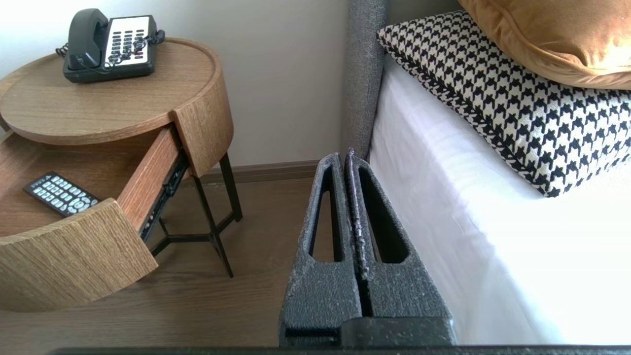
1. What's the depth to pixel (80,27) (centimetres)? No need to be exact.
60
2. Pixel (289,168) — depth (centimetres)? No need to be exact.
127
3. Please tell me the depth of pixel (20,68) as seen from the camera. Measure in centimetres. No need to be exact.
63
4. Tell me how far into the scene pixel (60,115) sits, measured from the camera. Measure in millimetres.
521
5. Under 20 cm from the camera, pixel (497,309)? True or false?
false
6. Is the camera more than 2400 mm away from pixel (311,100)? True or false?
false
